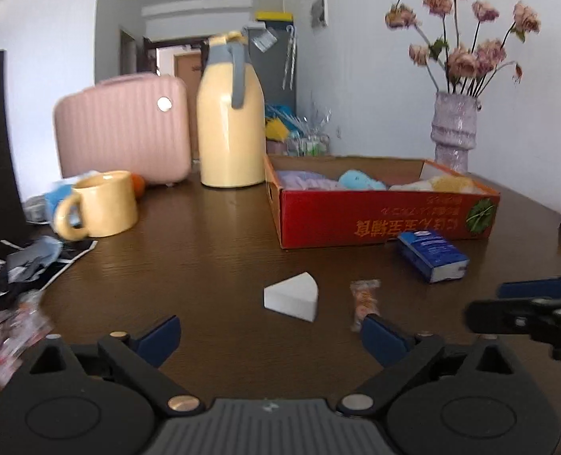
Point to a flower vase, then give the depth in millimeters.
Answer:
(455, 131), 661 millimeters

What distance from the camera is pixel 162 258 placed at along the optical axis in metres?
0.325

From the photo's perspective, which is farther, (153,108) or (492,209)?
(153,108)

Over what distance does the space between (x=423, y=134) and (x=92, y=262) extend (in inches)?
50.99

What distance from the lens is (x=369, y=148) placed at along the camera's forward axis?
1.652m

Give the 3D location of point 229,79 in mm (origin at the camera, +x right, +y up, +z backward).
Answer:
(-92, 274, -494)

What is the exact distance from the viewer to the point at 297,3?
248.4 centimetres

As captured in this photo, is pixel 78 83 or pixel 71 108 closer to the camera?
pixel 71 108

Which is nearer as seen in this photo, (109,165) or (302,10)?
(109,165)

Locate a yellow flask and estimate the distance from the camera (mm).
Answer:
[230, 126], 532 mm

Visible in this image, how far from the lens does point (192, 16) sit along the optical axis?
3.655 metres

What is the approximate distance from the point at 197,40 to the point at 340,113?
10.868 ft

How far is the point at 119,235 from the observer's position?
0.382 meters

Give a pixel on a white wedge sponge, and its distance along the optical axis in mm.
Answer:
(292, 302), 231 mm

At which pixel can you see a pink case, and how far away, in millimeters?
(123, 129), 517 millimeters

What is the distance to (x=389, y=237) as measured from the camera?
0.351 metres

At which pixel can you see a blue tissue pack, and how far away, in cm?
(433,257), 27.7 cm

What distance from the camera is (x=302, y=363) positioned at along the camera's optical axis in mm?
189

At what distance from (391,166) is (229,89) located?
342 mm

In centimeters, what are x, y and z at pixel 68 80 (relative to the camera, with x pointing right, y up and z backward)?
(-194.5, 140.4, -198.3)

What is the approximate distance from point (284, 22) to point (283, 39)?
261 mm

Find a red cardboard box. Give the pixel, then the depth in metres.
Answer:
(385, 222), 0.339 metres

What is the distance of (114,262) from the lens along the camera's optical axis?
1.031 ft
